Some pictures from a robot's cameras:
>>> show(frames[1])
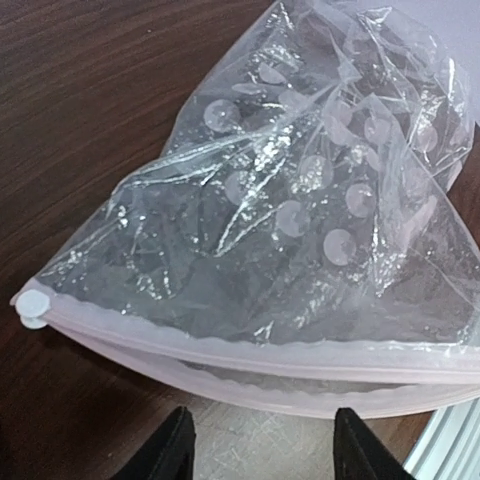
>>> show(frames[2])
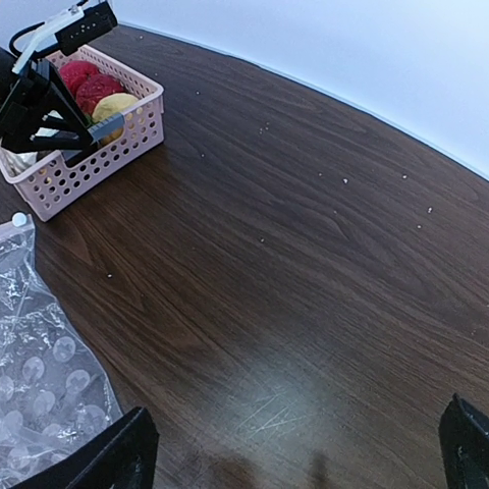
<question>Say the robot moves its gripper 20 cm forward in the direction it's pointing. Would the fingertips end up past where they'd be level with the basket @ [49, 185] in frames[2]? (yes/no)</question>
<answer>No.</answer>
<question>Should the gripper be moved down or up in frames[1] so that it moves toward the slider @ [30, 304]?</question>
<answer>up</answer>
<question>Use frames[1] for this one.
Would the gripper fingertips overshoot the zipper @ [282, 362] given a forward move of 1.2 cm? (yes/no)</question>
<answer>No.</answer>
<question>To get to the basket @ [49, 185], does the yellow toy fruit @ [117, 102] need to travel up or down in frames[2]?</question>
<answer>down</answer>
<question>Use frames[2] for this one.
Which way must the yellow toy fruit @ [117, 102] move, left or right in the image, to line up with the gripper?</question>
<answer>right</answer>
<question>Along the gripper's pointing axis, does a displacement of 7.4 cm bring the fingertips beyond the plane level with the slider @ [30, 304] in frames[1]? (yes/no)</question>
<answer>Yes.</answer>
